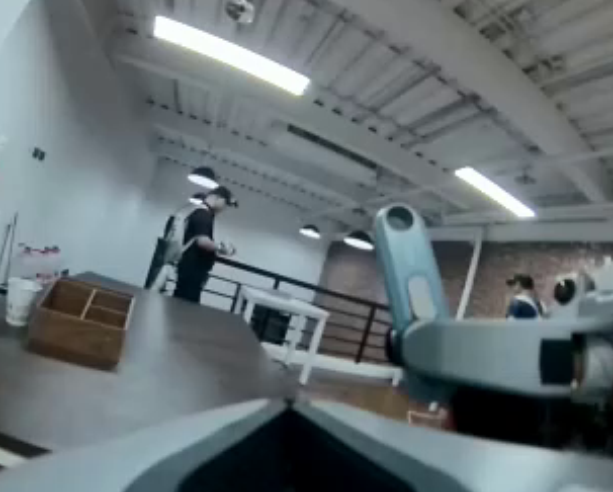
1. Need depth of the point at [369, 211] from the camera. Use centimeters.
From the lens, the point at [369, 211] is about 538.6 centimeters away.
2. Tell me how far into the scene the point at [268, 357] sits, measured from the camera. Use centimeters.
Looking through the camera, the point at [268, 357] is about 94.3 centimeters away.
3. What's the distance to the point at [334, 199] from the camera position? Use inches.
The point at [334, 199] appears at a camera distance of 218.3 inches.
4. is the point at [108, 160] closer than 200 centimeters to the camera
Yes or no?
No
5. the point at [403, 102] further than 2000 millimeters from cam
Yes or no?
Yes
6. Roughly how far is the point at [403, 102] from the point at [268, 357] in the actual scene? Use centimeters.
The real-world distance between the point at [403, 102] and the point at [268, 357] is approximately 295.4 centimeters.
